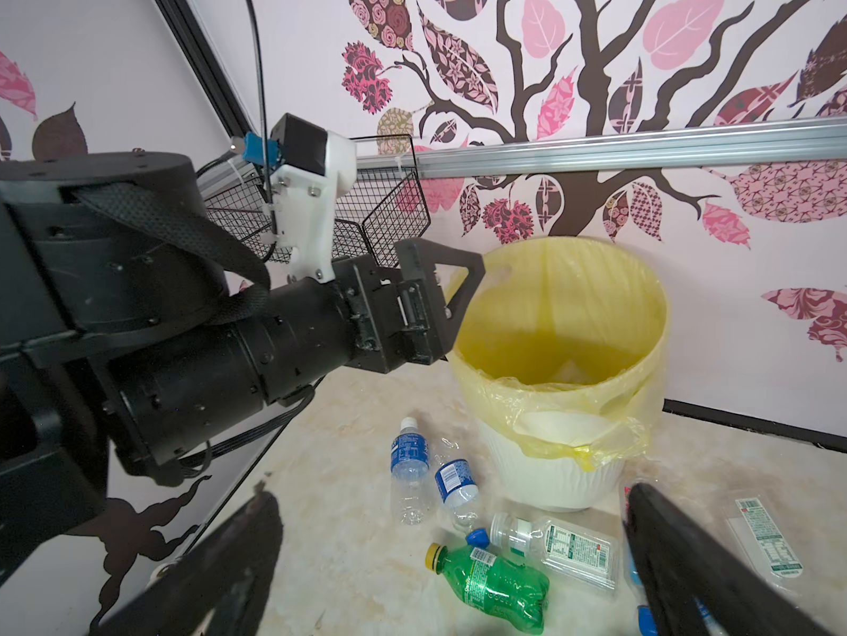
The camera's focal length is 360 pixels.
> How far forward is the green bottle, measured from the fingertips along where the gripper points? Reply in plain English.
Still 17.9 cm.
> Lining up with the green bottle — what's the left/right and up/down move for the gripper? Reply in plain English.
Shift 6.2 cm to the right and 39.5 cm down.
